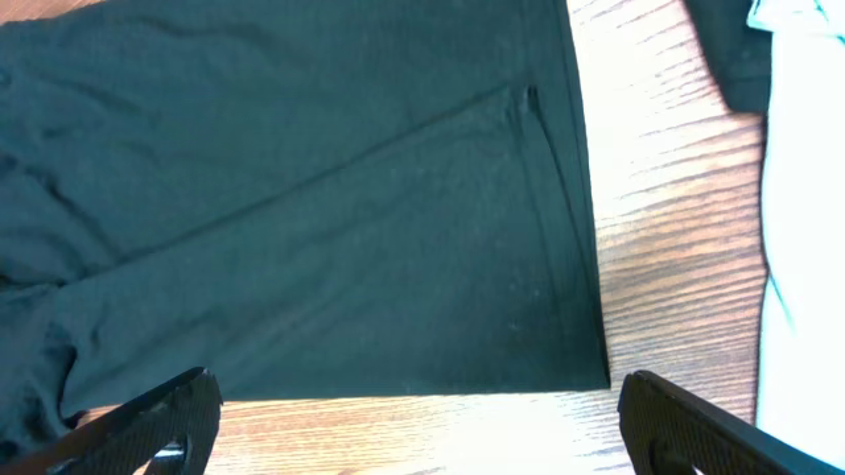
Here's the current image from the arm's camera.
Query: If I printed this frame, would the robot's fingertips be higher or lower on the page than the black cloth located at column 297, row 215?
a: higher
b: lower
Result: b
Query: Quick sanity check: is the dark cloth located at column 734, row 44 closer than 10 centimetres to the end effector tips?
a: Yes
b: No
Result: b
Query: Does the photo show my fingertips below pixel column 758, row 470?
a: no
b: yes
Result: a
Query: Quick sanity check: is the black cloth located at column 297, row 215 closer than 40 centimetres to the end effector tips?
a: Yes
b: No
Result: a
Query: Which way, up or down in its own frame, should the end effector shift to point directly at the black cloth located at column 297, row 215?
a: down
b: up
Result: a
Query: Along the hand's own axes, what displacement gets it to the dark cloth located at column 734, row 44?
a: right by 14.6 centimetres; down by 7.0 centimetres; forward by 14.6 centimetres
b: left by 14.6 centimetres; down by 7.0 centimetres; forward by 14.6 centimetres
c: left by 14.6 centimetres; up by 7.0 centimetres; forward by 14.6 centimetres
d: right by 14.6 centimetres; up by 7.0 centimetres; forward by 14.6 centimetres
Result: d
